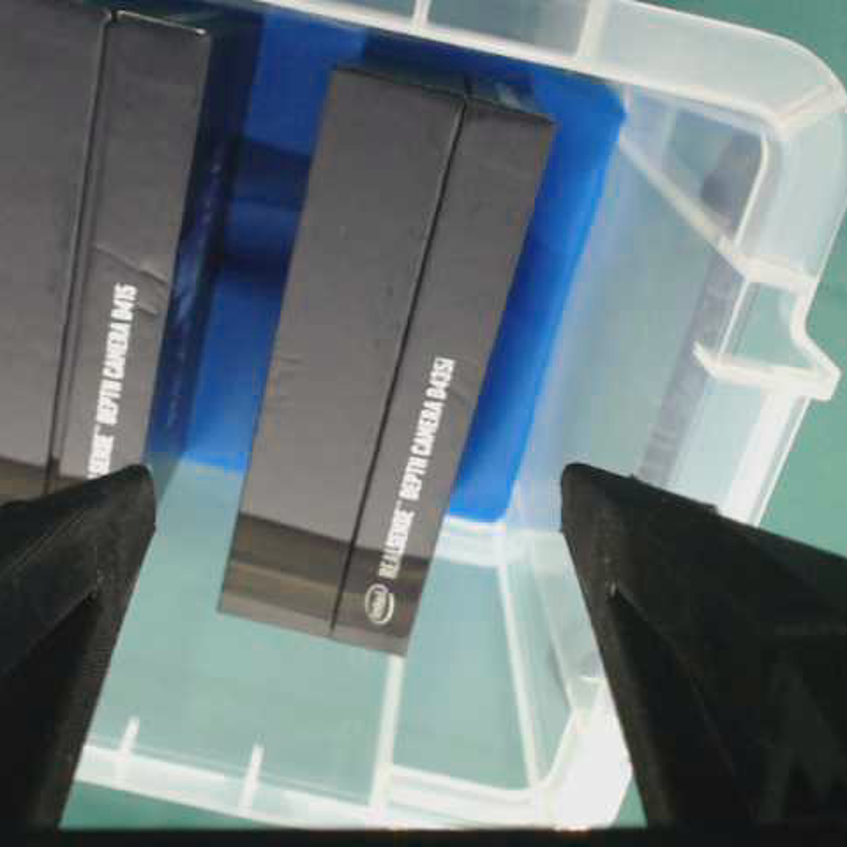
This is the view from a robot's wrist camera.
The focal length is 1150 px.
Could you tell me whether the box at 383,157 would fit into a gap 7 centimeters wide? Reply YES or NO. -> YES.
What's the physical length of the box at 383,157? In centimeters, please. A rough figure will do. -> 14 centimeters.
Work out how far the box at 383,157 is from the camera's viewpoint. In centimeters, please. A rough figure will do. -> 26 centimeters.
